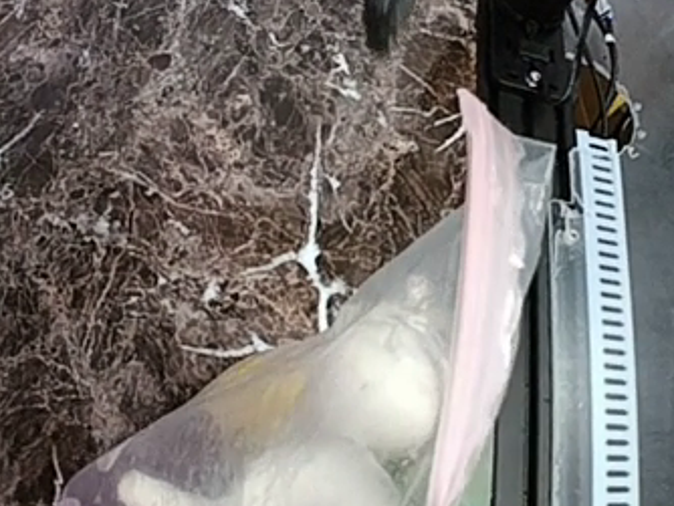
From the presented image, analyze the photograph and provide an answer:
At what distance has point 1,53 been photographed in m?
0.447

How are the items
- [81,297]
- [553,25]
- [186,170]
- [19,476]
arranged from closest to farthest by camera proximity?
[19,476] → [81,297] → [186,170] → [553,25]

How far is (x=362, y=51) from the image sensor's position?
0.518 metres

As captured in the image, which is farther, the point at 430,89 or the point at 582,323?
the point at 430,89

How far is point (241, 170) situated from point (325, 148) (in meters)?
0.062

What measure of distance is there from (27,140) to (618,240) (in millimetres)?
432

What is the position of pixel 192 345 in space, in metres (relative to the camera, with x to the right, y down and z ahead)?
(-0.085, 0.055, 0.403)

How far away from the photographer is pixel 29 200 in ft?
1.355

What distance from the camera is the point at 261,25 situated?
1.661 feet

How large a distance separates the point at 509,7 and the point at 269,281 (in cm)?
31.9

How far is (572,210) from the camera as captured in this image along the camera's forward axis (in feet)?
1.635

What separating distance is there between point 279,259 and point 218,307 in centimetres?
5.0

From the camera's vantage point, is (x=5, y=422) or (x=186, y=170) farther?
(x=186, y=170)

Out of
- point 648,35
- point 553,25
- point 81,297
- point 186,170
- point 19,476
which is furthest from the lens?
point 648,35

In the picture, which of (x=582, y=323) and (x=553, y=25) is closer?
(x=582, y=323)

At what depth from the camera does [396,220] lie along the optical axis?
466 millimetres

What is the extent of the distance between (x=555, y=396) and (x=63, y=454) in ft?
1.010

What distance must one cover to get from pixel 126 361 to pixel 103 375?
1.6 cm

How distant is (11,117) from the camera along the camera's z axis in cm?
43.0

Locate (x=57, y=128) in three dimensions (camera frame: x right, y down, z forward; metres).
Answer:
(-0.189, -0.080, 0.436)

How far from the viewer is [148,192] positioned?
17.10 inches

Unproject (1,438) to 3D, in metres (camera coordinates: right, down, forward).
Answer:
(-0.192, 0.108, 0.356)

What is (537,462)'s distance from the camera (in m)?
0.417
